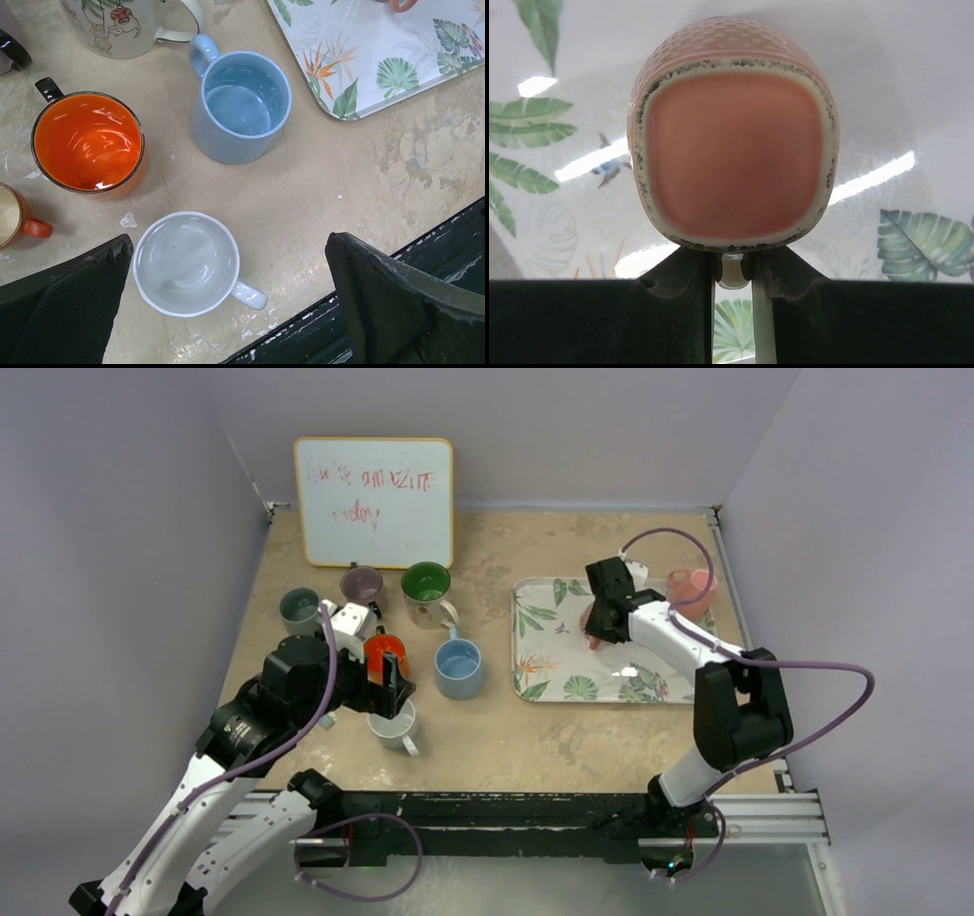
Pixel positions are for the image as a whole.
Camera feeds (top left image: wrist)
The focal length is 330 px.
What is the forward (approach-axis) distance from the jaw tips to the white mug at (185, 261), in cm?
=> 9.5
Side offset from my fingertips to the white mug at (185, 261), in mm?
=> 66 left
